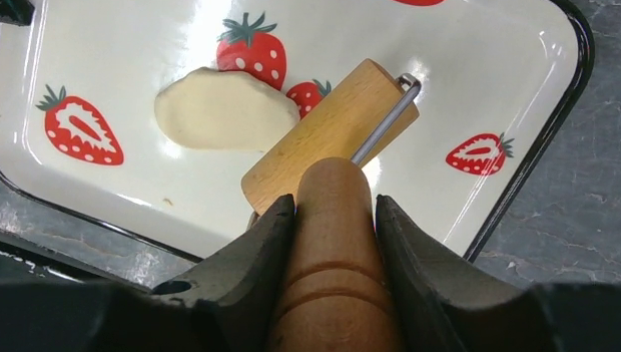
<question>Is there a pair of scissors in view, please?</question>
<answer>No, there are no scissors in view.</answer>
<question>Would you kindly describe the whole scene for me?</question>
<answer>A gripper with dark fingers is holding the wooden handle of a small roller over a white tray decorated with red strawberries. A smooth, pale lump that looks like dough sits on the tray beside the roller. The tray has a dark rim and rests on a grey, marbled surface.</answer>
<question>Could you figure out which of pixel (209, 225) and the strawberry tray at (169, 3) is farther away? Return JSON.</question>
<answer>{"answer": "pixel (209, 225)"}</answer>
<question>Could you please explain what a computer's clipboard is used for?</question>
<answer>It temporarily holds copied or cut content so that it can be pasted elsewhere.</answer>
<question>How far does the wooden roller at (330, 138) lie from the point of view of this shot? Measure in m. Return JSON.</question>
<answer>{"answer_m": 0.223}</answer>
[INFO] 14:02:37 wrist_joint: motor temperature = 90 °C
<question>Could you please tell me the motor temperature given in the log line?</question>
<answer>90 °C</answer>
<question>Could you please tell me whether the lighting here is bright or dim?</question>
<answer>Fairly bright, with some glare</answer>
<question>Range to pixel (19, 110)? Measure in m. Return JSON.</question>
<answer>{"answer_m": 0.315}</answer>
